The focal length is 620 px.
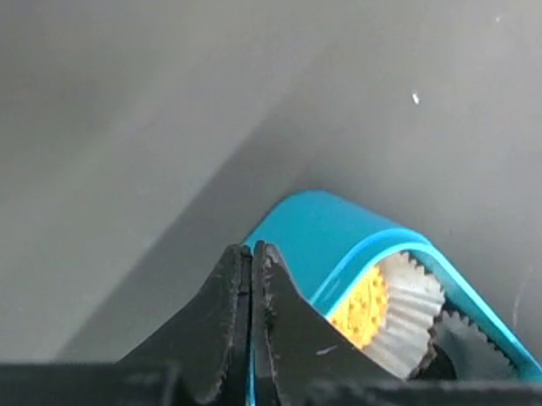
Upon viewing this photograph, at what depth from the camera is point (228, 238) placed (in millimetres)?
225

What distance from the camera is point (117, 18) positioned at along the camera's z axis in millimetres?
190

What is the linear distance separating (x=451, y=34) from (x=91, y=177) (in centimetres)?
14.8

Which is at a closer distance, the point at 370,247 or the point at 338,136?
the point at 370,247

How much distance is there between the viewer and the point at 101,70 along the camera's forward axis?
0.192m

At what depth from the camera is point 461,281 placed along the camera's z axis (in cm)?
19.0

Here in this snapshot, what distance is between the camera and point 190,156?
0.693 ft

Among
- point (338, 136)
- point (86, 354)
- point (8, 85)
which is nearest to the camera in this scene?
point (8, 85)

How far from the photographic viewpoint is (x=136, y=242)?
21.0cm

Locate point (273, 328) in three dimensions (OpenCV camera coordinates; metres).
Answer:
(0.000, 0.018, 0.093)

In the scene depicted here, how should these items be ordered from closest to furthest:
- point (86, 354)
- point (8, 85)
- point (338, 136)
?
point (8, 85) < point (86, 354) < point (338, 136)

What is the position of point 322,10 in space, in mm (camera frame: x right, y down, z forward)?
(18, -68, 219)

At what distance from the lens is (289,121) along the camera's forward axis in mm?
224

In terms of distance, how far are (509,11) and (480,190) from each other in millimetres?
75

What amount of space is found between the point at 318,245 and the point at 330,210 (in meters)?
0.021

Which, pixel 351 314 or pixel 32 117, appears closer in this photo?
pixel 32 117

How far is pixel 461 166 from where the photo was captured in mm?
262

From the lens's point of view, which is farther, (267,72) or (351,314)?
(351,314)

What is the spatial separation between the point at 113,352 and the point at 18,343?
3.2 centimetres

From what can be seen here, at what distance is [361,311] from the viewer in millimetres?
239

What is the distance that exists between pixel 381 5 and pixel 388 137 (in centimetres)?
5.0

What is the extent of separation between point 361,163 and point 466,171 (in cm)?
5.3

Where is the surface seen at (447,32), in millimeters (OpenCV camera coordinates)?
(69, -67, 243)
